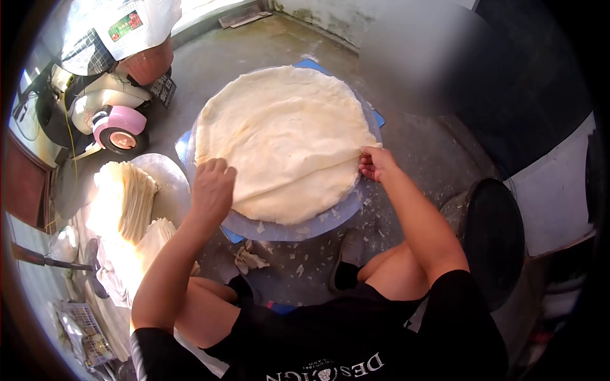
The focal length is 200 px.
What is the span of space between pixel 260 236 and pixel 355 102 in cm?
48.1

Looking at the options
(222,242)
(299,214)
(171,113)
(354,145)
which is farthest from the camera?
(171,113)

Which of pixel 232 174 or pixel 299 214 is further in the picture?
pixel 299 214

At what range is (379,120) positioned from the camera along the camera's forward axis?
1.968ft

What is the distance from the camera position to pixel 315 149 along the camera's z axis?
0.498 metres

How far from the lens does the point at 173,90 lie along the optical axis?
953 millimetres

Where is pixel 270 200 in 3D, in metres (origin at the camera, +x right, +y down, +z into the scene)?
(-0.082, 0.050, 0.472)

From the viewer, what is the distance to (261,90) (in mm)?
558

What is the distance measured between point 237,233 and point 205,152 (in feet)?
0.782

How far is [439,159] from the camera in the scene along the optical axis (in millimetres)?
960

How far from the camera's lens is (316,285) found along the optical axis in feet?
2.330

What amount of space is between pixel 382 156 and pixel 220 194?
1.210 feet

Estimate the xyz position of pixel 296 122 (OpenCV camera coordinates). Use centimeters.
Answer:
(-2.1, -16.6, 54.4)

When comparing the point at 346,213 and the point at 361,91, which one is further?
the point at 361,91

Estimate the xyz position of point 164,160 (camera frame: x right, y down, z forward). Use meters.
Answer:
(-0.511, -0.071, 0.581)

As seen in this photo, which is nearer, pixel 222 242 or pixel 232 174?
pixel 232 174

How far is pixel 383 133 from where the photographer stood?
970 mm

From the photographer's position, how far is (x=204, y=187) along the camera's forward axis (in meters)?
0.323

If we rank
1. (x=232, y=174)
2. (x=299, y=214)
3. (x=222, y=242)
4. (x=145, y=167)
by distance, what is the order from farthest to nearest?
(x=222, y=242) → (x=145, y=167) → (x=299, y=214) → (x=232, y=174)

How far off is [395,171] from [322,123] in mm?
243

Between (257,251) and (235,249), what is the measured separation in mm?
101

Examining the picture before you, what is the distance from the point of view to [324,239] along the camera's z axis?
0.777m

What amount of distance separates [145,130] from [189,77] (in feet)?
1.799
